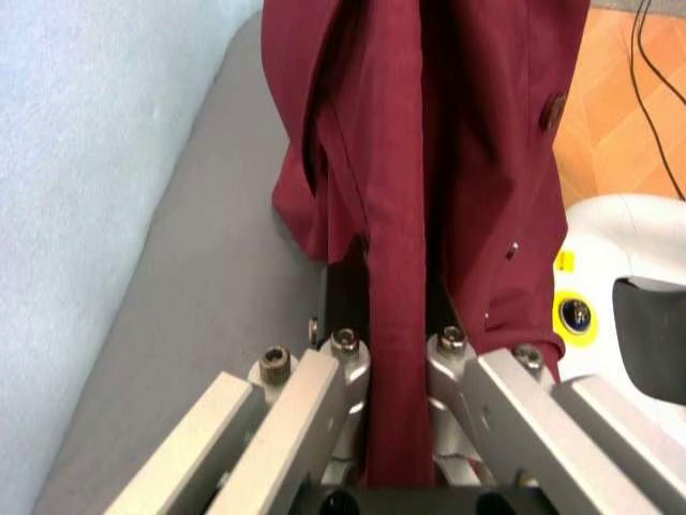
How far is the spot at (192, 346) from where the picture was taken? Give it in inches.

From the viewpoint of this photo, the spot at (192, 346) is 17.9 inches away.

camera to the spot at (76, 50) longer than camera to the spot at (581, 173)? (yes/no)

no

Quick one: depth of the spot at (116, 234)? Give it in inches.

From the viewpoint of this photo, the spot at (116, 234) is 18.4 inches away.

